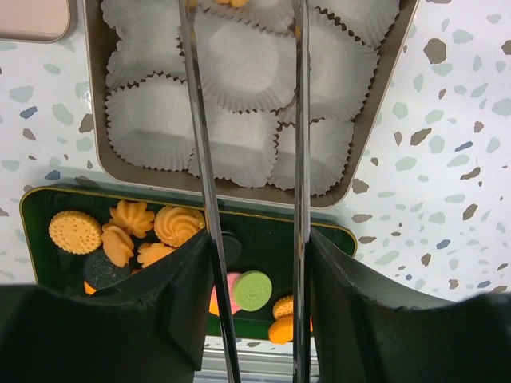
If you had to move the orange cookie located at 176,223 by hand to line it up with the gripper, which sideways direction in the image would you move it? Right.
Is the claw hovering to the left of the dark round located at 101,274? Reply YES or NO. NO.
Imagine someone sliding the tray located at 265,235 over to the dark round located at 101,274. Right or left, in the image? Left.
